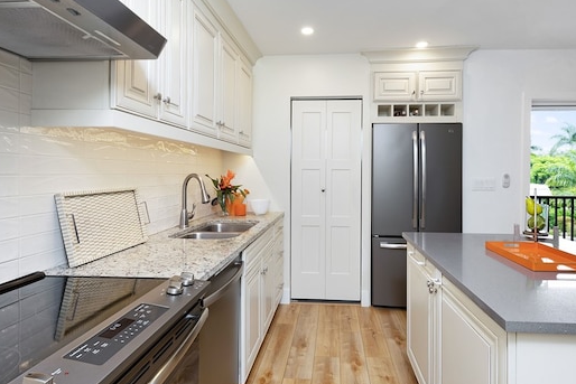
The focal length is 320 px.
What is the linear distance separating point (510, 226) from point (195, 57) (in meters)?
3.34

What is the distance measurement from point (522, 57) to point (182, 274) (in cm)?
378

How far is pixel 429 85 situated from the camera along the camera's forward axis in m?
3.09

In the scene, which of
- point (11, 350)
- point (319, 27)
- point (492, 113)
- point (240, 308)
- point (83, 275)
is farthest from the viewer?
point (492, 113)

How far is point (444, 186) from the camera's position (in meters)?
3.04

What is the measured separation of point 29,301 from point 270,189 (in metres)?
2.47

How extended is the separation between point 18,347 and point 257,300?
4.99 ft

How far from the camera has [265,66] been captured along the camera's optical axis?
334 cm

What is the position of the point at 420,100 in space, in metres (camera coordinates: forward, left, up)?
(3.10, -1.36, 0.94)

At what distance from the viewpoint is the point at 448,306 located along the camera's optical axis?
4.55 feet

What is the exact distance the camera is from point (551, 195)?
11.1 feet

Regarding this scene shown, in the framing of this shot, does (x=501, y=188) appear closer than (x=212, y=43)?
No

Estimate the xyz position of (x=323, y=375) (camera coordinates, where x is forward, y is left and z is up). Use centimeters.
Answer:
(216, -24, -121)

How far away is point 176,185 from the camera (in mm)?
2402

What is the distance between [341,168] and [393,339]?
1640 millimetres

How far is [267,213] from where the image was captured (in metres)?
3.26

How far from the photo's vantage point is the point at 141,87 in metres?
1.36

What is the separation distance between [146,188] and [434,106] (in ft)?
9.48

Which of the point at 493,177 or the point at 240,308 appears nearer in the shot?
the point at 240,308

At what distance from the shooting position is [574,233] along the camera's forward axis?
3.48 m

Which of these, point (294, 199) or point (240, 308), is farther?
point (294, 199)

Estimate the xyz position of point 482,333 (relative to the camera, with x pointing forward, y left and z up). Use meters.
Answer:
(1.08, -0.67, -0.48)

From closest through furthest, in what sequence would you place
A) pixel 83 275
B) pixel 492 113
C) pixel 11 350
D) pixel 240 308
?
pixel 11 350, pixel 83 275, pixel 240 308, pixel 492 113
